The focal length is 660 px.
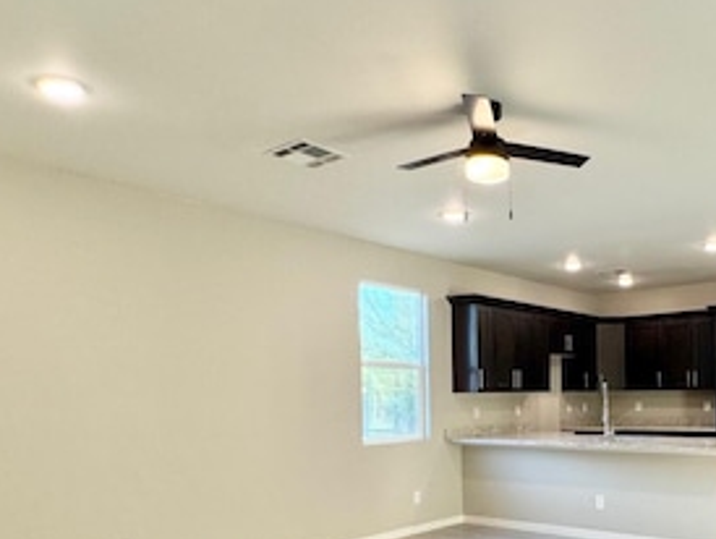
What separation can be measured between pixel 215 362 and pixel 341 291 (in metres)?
1.38

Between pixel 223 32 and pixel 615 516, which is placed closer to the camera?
pixel 223 32

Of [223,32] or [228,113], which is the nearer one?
[223,32]

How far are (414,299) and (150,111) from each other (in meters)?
3.66

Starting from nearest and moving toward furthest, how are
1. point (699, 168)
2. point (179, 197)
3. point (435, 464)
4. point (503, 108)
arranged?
1. point (503, 108)
2. point (699, 168)
3. point (179, 197)
4. point (435, 464)

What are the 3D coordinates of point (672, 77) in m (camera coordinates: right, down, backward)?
(1.42, -0.85, -2.98)

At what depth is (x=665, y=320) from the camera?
8.26 m

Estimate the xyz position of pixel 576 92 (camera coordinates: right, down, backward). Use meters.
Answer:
(1.04, -0.80, -3.19)

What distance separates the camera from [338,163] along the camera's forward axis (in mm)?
4382

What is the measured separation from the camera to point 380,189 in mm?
4843

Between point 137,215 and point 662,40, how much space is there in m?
3.58

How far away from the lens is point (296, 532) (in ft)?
17.7

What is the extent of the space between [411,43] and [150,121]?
161 centimetres

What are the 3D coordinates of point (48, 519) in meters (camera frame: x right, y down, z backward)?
(-1.85, 1.57, -4.32)

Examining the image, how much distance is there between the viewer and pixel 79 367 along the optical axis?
4.62 metres

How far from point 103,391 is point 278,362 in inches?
53.1

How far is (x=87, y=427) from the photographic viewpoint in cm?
457

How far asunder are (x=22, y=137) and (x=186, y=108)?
111 cm

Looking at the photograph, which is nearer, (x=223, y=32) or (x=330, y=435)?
(x=223, y=32)

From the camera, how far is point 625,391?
8.67 m

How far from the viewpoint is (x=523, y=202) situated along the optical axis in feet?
16.3

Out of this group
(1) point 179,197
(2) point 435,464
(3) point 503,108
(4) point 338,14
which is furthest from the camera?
(2) point 435,464

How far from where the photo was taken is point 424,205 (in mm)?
5161
